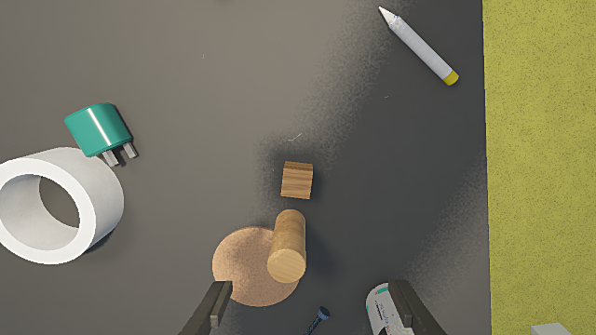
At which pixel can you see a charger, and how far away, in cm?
[100, 131], 28.6 cm

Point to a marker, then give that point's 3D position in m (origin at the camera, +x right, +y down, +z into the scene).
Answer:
(420,47), at (0.108, -0.106, 0.284)

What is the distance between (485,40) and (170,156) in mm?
1088

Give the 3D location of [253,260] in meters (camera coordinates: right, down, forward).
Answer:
(-0.049, 0.102, 0.351)

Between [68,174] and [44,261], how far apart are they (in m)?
0.10

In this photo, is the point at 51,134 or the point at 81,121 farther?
the point at 51,134

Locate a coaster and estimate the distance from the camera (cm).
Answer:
(250, 267), 35.4 cm

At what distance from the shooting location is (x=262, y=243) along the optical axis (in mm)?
346

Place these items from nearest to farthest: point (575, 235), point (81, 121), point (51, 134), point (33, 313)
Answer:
1. point (81, 121)
2. point (51, 134)
3. point (33, 313)
4. point (575, 235)

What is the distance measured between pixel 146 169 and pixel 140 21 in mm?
142

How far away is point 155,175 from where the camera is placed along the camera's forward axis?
332 millimetres

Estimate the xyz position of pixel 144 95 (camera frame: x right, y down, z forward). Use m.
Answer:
(-0.149, -0.070, 0.311)

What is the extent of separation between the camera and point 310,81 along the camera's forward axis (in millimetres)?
304

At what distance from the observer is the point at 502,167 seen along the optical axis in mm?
1136

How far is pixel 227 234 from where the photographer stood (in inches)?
13.71

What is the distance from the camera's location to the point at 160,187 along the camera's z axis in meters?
0.34

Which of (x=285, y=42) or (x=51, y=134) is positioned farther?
(x=51, y=134)

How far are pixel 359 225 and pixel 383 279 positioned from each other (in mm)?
72

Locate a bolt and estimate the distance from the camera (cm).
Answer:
[321,314], 35.7 cm

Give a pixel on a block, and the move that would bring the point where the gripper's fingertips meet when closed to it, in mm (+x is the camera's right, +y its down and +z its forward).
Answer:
(297, 180), offset (-5, -30, 186)

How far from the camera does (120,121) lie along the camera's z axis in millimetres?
306

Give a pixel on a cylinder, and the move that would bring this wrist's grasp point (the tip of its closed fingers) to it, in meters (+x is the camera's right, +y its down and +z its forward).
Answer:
(288, 247), offset (-0.012, 0.023, 0.144)

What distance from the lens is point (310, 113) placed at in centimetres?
31.2
